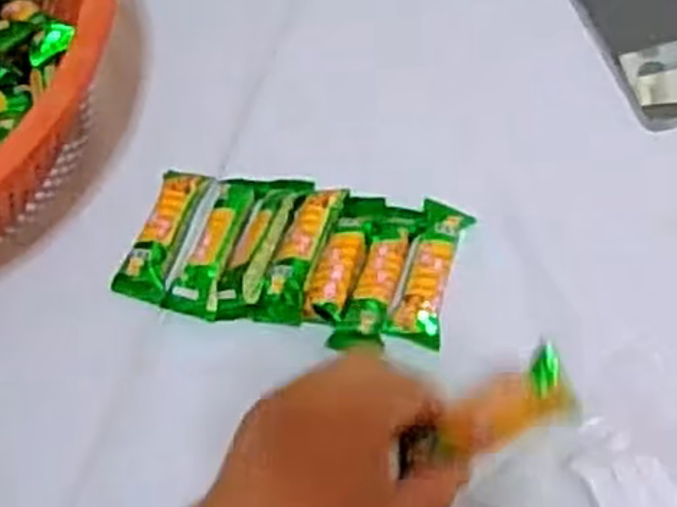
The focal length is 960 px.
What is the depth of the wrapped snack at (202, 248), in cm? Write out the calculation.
Opposite edges: (237, 180), (181, 313)
True size ≈ 8.4 cm
Size in the image = √((237 − 181)² + (313 − 180)²) = 144 px
Depth = focal length × true size ÷ size in the image = 960 × 8.4 ÷ 144 = 56.0 cm
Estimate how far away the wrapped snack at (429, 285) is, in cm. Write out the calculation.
Opposite edges: (448, 205), (410, 343)
True size ≈ 8.2 cm
Size in the image = √((448 − 410)² + (343 − 205)²) = 143 px
Depth = focal length × true size ÷ size in the image = 960 × 8.2 ÷ 143 = 55.0 cm
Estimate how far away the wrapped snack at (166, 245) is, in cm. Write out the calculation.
Opposite edges: (188, 172), (133, 299)
True size ≈ 8.2 cm
Size in the image = √((188 − 133)² + (299 − 172)²) = 138 px
Depth = focal length × true size ÷ size in the image = 960 × 8.2 ÷ 138 = 57.0 cm
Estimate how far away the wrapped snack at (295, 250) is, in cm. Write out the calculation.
Opposite edges: (324, 189), (273, 324)
True size ≈ 8.3 cm
Size in the image = √((324 − 273)² + (324 − 189)²) = 144 px
Depth = focal length × true size ÷ size in the image = 960 × 8.3 ÷ 144 = 55.3 cm
